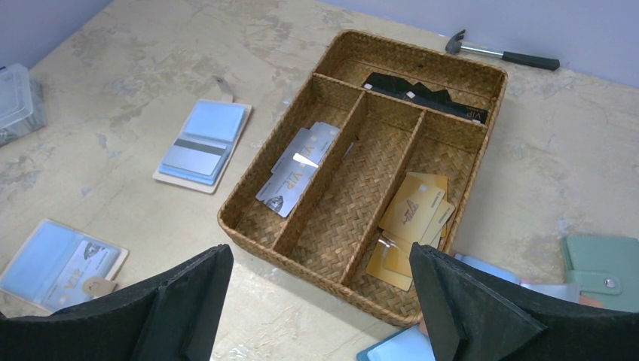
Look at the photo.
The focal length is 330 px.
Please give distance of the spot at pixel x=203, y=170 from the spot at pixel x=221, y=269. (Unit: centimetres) 37.4
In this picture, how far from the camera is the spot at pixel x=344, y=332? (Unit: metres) 0.368
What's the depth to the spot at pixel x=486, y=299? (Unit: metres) 0.081
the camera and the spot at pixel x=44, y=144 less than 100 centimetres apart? yes
